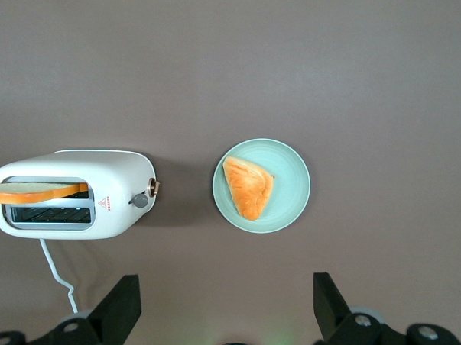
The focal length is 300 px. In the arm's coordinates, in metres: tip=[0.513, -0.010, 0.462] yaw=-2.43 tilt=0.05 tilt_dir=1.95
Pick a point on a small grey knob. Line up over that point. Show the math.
Small grey knob: at (140, 200)
Spot straight below the gripper: (247, 157)
Gap right in the picture ≈ -0.173 m
Gap up in the picture ≈ -0.049 m
Picture right, in the arm's axes = (cos(yaw), sin(yaw)) = (cos(-2.43), sin(-2.43)) = (-0.757, -0.653)
Picture up, in the arm's axes = (-sin(yaw), cos(yaw)) = (0.653, -0.757)
Move = gap right × picture right + gap up × picture up = -0.173 × (-0.757, -0.653) + (-0.049) × (0.653, -0.757) = (0.099, 0.150) m
Goal = tip + move = (0.513, -0.010) + (0.099, 0.150) = (0.612, 0.140) m
Length of the move = √(0.099² + 0.150²) = 0.180 m
Lined up before the move (within 0.02 m)? 0.180 ≥ 0.02, so no
